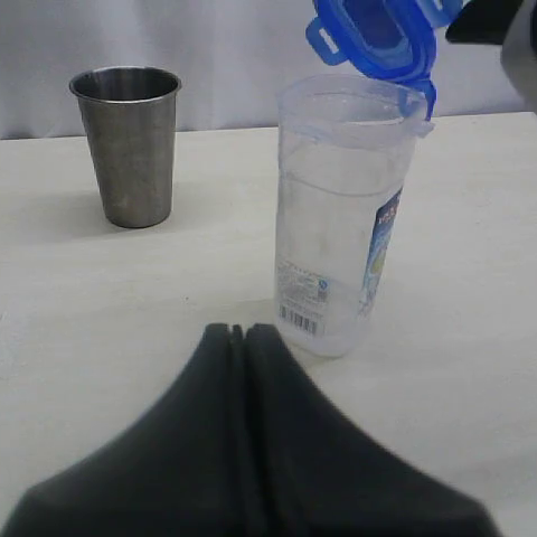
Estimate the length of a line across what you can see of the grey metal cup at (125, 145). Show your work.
True size: about 14.0 cm
Edges: (125, 67), (125, 226)
Apparent size = 226 - 67 = 159 px
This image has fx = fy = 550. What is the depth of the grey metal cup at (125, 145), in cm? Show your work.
Depth = focal length * true size / apparent size = 550 * 14.0 / 159 = 48.4 cm
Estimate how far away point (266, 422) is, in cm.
7.7
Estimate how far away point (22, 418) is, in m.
0.322
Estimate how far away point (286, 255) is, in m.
0.328
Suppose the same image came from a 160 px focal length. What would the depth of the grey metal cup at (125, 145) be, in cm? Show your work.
Depth = focal length * true size / apparent size = 160 * 14.0 / 159 = 14.1 cm
